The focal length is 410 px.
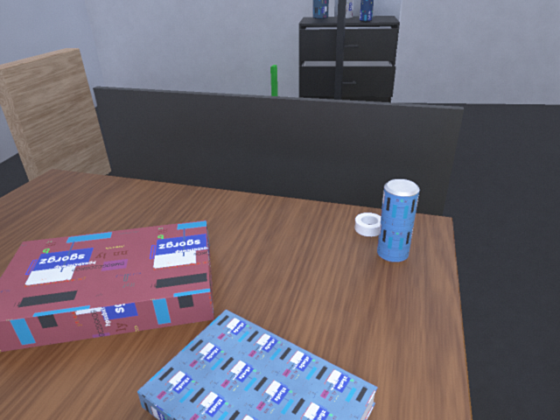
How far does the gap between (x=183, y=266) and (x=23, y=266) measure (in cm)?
24.5

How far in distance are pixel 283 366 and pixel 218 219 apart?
40.1 cm

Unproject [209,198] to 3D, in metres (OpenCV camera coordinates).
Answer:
(-0.154, -0.026, 0.907)

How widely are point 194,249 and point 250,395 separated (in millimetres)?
262

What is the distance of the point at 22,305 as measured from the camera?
0.55 meters

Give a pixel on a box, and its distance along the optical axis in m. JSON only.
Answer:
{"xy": [106, 284], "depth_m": 0.586}

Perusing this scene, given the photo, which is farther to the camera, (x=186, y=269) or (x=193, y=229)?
(x=193, y=229)

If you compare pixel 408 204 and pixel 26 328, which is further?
pixel 408 204

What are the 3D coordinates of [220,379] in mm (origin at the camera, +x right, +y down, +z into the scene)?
(-68, 195, 477)

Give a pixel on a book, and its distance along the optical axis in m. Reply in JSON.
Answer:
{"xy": [252, 380], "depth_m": 0.474}

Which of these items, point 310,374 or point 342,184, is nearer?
point 310,374

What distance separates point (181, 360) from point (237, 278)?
7.56 inches

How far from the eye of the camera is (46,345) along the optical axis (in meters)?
0.56

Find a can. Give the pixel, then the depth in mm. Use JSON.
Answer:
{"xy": [397, 220], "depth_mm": 650}

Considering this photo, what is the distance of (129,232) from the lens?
2.299 ft

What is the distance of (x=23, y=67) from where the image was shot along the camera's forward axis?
1969mm

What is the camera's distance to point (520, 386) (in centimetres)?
126.1

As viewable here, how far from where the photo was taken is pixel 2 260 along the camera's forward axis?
73.4 cm

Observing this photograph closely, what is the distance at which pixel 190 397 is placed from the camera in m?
0.46

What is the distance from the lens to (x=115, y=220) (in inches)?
32.94
